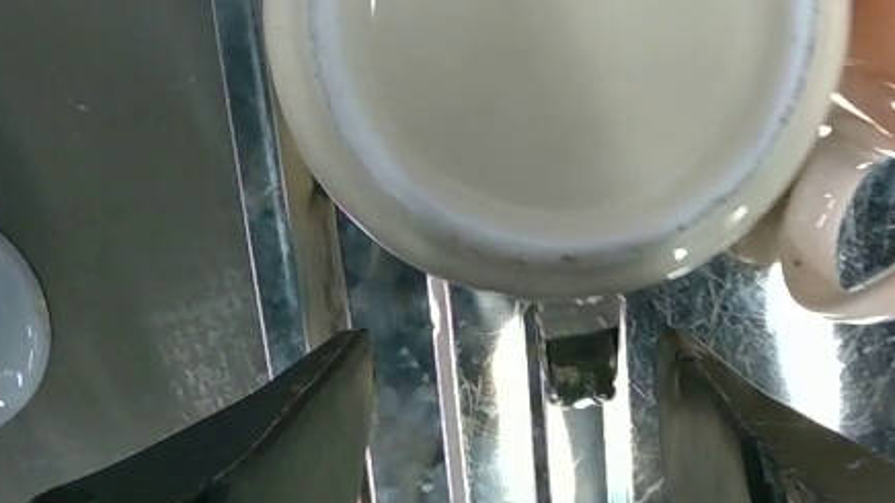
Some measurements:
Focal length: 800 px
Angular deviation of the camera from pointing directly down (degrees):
14
